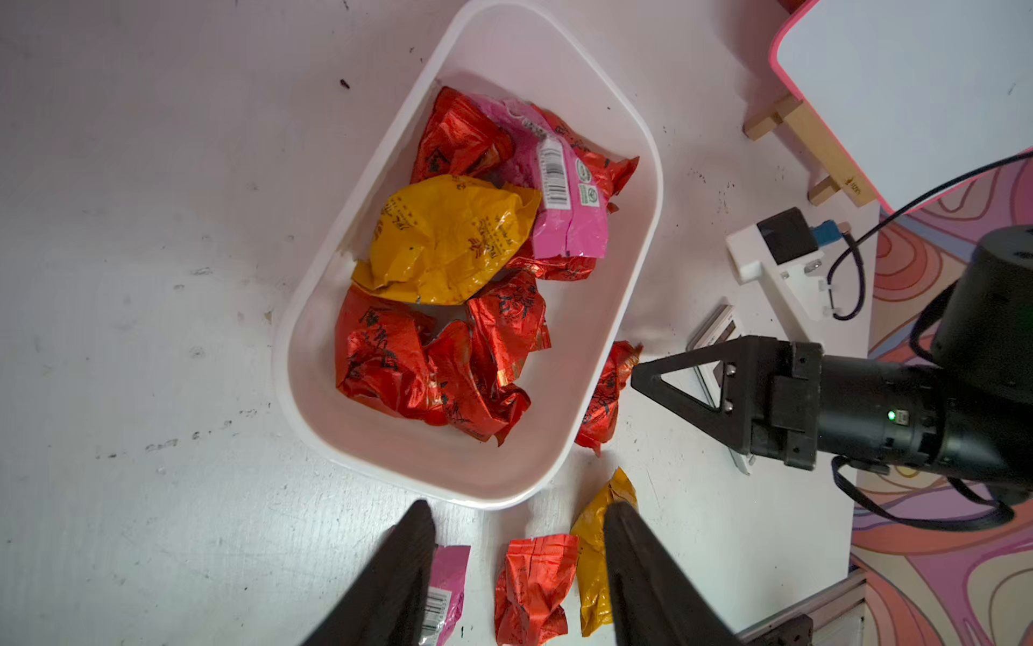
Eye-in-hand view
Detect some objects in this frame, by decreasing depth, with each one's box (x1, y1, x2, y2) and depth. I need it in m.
1. wooden easel: [742, 94, 877, 207], 0.349 m
2. yellow candy wrapper: [571, 468, 638, 637], 0.273 m
3. red candy wrapper: [575, 341, 642, 455], 0.273 m
4. red candy wrapper: [495, 535, 578, 646], 0.251 m
5. red candy wrapper: [505, 240, 597, 282], 0.238 m
6. red candy wrapper: [535, 106, 639, 201], 0.236 m
7. red candy wrapper: [411, 87, 514, 184], 0.210 m
8. red candy wrapper: [466, 271, 550, 387], 0.210 m
9. pink candy wrapper: [418, 546, 470, 646], 0.207 m
10. red candy wrapper: [426, 320, 530, 445], 0.206 m
11. pink candy wrapper: [469, 95, 608, 258], 0.191 m
12. yellow candy wrapper: [352, 175, 541, 305], 0.188 m
13. red candy wrapper: [335, 286, 447, 425], 0.185 m

